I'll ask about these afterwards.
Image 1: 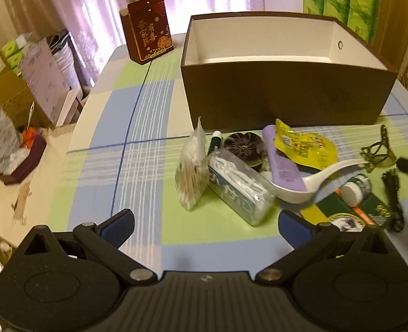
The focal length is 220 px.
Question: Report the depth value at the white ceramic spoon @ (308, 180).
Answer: about 25.8 centimeters

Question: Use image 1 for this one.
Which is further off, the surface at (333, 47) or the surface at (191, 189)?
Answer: the surface at (333, 47)

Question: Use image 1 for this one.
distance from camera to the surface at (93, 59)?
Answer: about 136.4 centimeters

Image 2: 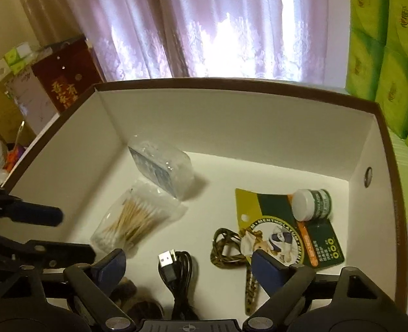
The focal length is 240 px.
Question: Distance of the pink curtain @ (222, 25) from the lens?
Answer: about 113.2 centimeters

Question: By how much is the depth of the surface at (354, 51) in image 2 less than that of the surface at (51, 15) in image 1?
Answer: 68.3 centimeters

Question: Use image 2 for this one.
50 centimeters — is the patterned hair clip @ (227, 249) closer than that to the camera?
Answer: yes

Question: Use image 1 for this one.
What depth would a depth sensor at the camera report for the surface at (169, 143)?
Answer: about 34.0 centimeters

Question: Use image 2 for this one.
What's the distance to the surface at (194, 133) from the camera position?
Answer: about 30.1 centimeters

